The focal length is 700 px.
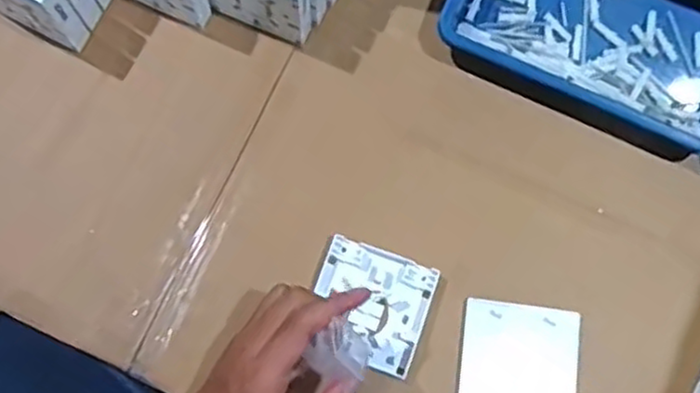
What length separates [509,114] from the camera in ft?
2.011

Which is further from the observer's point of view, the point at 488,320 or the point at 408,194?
the point at 408,194

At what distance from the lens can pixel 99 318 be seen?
1.750 feet

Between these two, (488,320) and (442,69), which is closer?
(488,320)

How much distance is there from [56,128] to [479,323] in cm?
38.3

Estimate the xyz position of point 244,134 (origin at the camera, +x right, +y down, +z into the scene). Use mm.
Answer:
(-88, -51, 579)

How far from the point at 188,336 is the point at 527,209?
0.994ft

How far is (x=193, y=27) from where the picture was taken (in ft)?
1.987

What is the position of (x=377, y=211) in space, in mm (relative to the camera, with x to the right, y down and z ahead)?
(24, 13, 608)

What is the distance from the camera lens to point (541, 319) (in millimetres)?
543

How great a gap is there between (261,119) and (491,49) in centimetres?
19.7

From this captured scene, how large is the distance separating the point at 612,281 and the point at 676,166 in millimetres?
106

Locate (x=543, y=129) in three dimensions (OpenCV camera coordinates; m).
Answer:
(0.166, -0.057, 0.611)

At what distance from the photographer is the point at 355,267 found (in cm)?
54.5

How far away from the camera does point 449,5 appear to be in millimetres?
574

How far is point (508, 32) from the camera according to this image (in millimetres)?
593

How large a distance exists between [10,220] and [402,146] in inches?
12.96

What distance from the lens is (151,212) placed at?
563mm

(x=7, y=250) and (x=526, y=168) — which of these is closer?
(x=7, y=250)

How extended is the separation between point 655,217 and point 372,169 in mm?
236

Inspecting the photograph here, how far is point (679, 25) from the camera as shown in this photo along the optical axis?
1.905ft
